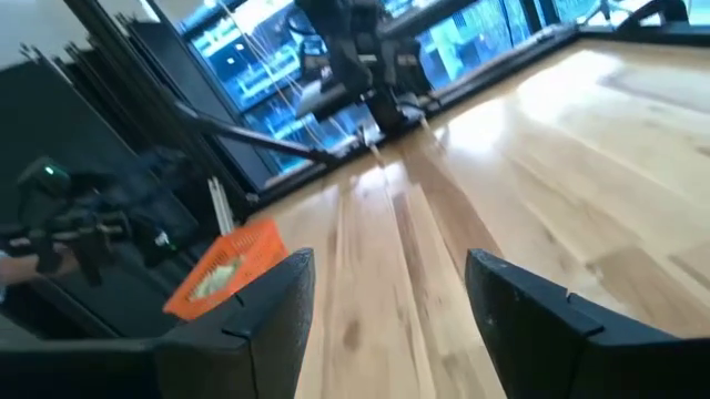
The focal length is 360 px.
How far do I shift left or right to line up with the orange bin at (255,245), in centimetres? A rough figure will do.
15 to the left
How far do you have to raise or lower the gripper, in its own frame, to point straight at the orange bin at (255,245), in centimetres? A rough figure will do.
17 down
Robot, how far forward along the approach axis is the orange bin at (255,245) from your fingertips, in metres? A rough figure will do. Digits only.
0.34
